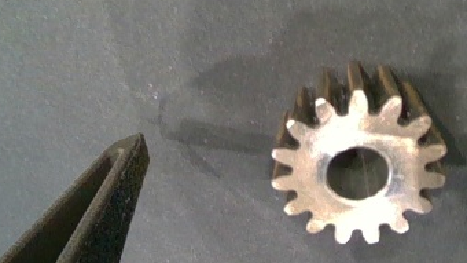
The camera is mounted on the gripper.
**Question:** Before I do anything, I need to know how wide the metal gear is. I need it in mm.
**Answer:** 39 millimetres

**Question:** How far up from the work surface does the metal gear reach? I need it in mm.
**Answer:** 25 millimetres

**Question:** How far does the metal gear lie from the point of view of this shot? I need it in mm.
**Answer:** 117 millimetres

